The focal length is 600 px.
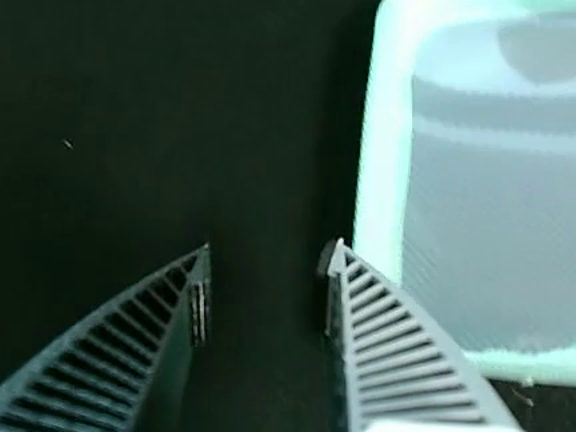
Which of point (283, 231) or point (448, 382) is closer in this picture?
point (448, 382)

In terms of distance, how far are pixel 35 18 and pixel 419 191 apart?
0.535ft

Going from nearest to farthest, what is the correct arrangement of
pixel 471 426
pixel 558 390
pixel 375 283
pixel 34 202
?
1. pixel 471 426
2. pixel 375 283
3. pixel 558 390
4. pixel 34 202

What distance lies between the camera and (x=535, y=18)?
0.610ft

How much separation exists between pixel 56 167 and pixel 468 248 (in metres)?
0.14

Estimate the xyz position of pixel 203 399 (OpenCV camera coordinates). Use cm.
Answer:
(-2.5, 5.3, 18.1)

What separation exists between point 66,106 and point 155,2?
0.170 ft

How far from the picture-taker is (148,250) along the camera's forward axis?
19.6cm

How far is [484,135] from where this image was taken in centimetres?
18.5

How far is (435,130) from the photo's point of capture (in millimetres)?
188

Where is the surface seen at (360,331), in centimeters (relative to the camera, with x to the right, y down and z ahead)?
(1.2, 1.9, 10.5)

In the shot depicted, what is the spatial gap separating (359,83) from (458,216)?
5.5 centimetres

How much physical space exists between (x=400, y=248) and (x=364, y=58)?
0.07 metres

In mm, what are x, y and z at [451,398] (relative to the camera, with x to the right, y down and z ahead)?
(23, 26, 90)

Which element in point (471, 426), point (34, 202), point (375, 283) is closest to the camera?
point (471, 426)

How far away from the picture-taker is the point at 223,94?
0.21 meters

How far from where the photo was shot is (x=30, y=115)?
0.718ft

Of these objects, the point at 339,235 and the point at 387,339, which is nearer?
the point at 387,339

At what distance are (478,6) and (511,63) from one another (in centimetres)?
2.0

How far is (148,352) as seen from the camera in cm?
10.2

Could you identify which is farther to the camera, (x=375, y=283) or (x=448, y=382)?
(x=375, y=283)

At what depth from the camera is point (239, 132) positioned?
0.667ft

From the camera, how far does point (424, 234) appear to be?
7.12 inches
